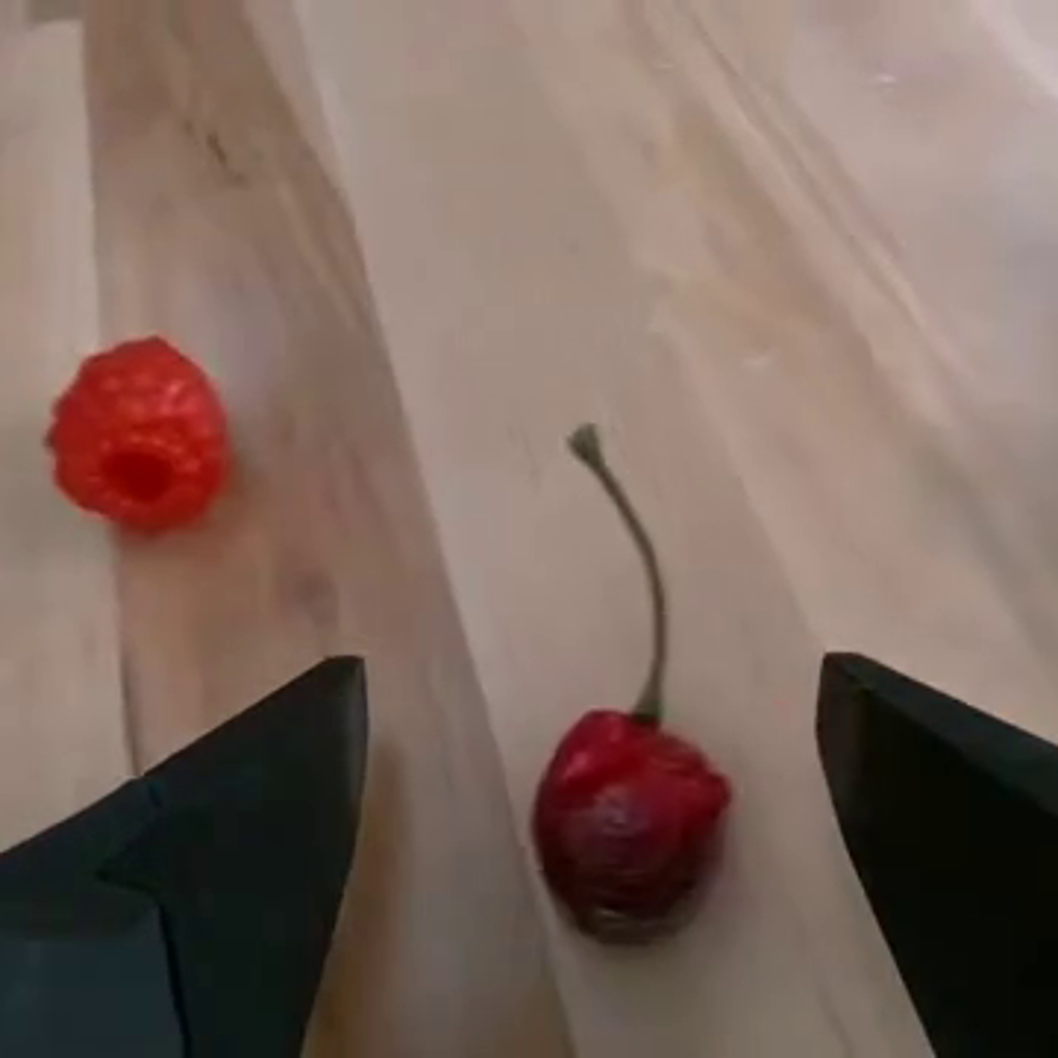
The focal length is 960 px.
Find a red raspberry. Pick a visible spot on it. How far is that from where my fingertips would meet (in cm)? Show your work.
Where the fingertips would meet: at (608, 695), depth ≈ 10.9 cm
Red raspberry: at (139, 424), depth ≈ 12.2 cm
Forward = object depth - fingertip depth = 12.2 - 10.9 = 1.3 cm
Right of the fingertips ≈ -5.8 cm
Down from the fingertips ≈ -3.2 cm
Straight-line distance = √(forward² + right² + down²) = √(1.3² + (-5.8)² + (-3.2)²) = 6.8 cm
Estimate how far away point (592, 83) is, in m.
0.188
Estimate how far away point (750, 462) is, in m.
0.139
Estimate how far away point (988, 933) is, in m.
0.074
